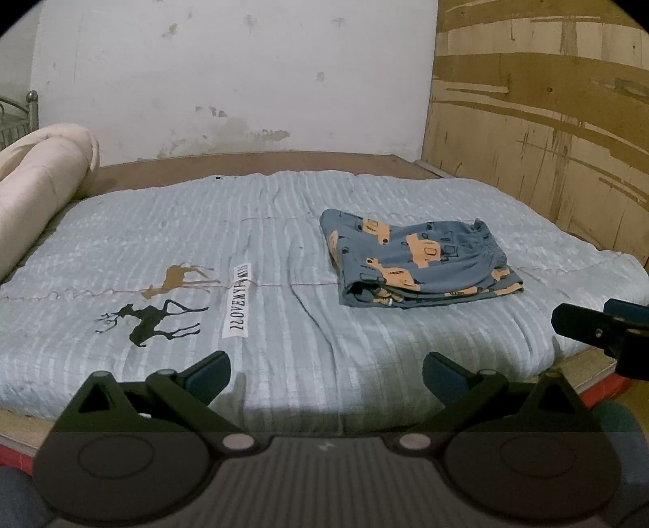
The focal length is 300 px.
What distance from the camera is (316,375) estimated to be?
0.21 m

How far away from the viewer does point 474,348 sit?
247 millimetres

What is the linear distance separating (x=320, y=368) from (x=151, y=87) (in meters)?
1.60

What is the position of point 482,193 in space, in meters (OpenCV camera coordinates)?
(0.426, -0.245, 0.727)

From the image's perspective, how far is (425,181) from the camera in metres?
0.76

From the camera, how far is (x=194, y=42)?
3.298ft

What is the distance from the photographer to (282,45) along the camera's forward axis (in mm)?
1123

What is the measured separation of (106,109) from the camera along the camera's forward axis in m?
1.05

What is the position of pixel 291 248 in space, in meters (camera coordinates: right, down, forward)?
(-0.046, -0.043, 0.378)

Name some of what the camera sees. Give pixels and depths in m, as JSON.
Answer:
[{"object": "light blue bedspread", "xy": [284, 325], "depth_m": 0.247}, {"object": "white label", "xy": [239, 300], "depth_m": 0.276}, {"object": "blue pants", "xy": [417, 260], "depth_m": 0.373}, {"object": "plywood wall", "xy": [548, 142], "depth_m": 0.726}]

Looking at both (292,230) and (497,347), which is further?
(292,230)

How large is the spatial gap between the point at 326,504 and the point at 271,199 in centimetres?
57.6

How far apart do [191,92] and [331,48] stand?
28.59 inches

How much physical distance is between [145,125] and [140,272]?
136.1 centimetres

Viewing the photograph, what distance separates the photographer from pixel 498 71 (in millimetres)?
848

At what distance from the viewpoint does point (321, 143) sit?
4.756 ft

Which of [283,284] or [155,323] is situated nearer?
[155,323]
